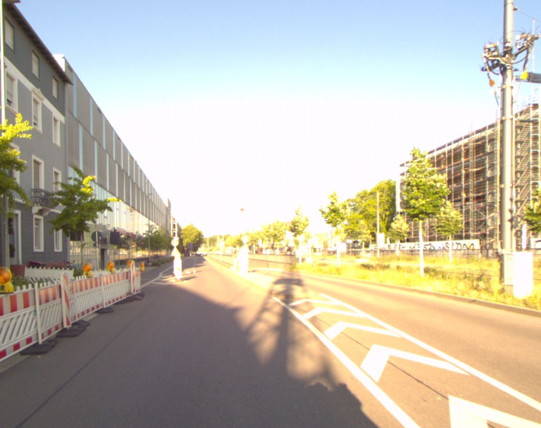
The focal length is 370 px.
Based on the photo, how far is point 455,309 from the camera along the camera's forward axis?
10.3m

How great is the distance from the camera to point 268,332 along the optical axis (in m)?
7.53

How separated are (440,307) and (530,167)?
5362 cm

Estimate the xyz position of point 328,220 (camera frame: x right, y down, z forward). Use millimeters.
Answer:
(3837, 567, 27743)

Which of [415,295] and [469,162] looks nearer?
[415,295]

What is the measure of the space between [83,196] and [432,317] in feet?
58.2

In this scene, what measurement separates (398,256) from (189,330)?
4260 centimetres

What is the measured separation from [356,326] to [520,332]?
9.53 feet

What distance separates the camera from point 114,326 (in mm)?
8134

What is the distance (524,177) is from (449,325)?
60363mm

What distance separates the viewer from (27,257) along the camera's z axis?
20.1m

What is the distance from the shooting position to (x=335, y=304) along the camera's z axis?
443 inches

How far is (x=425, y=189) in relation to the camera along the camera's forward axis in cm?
1828

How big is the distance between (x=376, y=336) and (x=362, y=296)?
623cm

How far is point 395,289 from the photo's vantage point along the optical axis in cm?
1475

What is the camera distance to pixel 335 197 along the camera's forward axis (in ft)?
91.9

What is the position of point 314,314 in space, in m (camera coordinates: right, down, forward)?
(1.06, 2.60, 9.68)

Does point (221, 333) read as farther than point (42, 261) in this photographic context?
No

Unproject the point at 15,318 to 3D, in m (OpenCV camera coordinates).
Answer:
(-3.81, 1.53, 4.89)

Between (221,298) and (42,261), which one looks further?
(42,261)

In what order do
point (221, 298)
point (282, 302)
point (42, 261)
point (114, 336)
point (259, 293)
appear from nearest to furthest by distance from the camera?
point (114, 336) → point (282, 302) → point (221, 298) → point (259, 293) → point (42, 261)

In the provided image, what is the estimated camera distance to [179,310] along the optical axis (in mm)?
10510

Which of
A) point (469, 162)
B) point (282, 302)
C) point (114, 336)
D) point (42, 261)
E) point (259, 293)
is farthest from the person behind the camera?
point (469, 162)
